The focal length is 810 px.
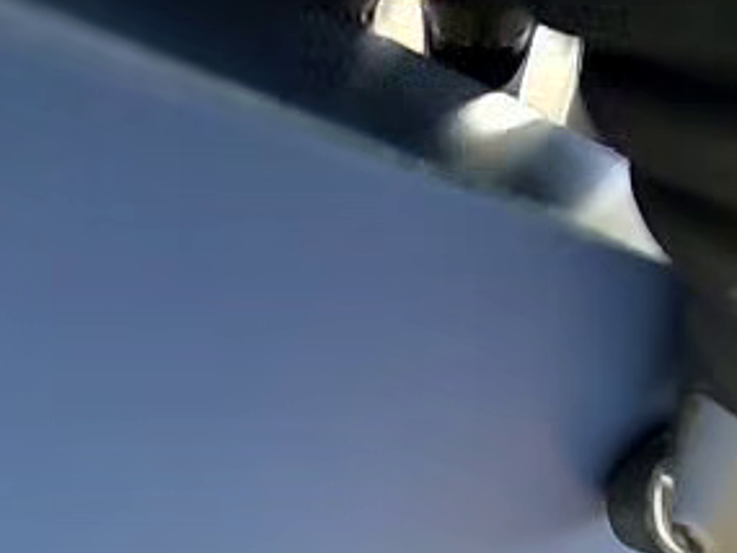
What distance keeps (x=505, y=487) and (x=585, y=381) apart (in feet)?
0.054

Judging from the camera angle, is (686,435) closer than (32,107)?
No

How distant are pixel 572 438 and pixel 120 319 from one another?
57 mm

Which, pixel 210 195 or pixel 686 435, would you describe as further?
pixel 686 435

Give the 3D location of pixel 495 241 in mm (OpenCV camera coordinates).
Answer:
(12, -3, 76)

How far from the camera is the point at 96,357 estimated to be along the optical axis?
0.206 feet

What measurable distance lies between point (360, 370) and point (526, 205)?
0.021 metres

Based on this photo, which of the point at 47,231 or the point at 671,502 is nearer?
the point at 47,231

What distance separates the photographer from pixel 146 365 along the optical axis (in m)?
0.065

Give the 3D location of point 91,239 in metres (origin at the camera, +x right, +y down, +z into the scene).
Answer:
(-0.019, -0.002, 0.059)

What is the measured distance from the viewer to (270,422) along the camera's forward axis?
7.4 centimetres

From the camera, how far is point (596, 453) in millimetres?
100

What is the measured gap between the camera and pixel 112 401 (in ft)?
0.214

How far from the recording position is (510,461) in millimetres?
94

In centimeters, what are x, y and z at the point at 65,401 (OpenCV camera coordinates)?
(-2.3, 1.0, 6.4)

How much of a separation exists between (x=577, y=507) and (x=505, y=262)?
0.145 ft

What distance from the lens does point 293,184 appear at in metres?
0.064

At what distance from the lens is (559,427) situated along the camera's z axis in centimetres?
9.4

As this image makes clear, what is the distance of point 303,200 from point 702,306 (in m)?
0.042

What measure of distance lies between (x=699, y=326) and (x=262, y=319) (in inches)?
1.79

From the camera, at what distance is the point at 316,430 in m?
0.077
